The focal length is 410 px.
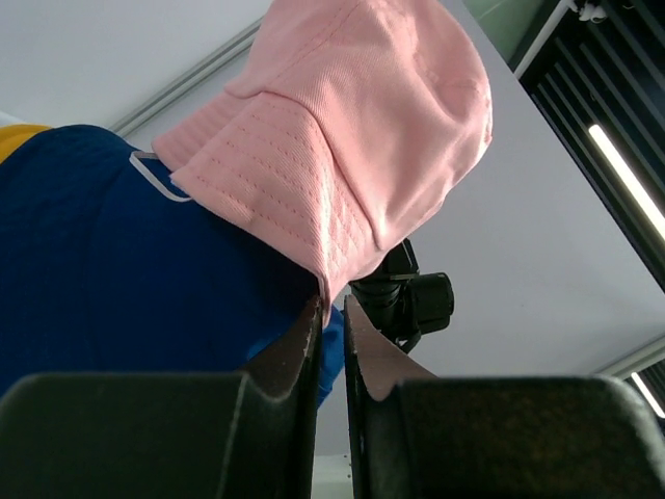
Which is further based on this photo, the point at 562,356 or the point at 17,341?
the point at 562,356

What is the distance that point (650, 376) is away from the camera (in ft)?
7.182

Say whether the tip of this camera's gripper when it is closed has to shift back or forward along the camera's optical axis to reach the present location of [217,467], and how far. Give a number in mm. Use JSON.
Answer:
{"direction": "back", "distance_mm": 117}

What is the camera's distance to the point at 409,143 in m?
0.175

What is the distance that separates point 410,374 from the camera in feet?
0.249

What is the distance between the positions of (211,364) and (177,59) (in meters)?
0.931

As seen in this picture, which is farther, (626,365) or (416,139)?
(626,365)

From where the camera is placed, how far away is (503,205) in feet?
2.844

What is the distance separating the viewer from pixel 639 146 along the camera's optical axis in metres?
2.340

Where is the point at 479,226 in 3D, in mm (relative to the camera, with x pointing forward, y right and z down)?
(874, 309, -57)

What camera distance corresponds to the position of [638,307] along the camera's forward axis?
2.666 ft

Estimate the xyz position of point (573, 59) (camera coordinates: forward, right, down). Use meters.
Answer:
(2.472, 1.458, -1.185)

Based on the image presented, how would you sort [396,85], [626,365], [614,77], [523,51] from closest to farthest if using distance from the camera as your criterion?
[396,85] → [626,365] → [614,77] → [523,51]

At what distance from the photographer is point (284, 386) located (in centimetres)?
6.9

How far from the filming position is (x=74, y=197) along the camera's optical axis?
0.625 feet

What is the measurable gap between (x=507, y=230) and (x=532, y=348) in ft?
0.833

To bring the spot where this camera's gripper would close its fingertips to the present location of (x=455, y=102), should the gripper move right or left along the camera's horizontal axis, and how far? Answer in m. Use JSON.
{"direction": "right", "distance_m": 0.055}

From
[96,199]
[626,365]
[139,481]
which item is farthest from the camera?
[626,365]

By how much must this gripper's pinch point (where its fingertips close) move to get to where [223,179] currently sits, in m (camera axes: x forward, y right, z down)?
(0.001, -0.040, -0.045)

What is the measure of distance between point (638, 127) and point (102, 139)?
283.2 centimetres

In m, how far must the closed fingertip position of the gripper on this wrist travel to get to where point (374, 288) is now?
0.312

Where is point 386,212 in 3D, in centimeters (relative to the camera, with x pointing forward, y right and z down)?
(17.6, 2.2, -1.7)

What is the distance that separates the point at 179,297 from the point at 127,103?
95.4cm

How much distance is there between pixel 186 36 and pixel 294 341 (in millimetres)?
965

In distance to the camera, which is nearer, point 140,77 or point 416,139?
point 416,139

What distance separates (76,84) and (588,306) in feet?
3.763

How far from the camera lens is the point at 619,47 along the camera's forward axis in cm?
213.4
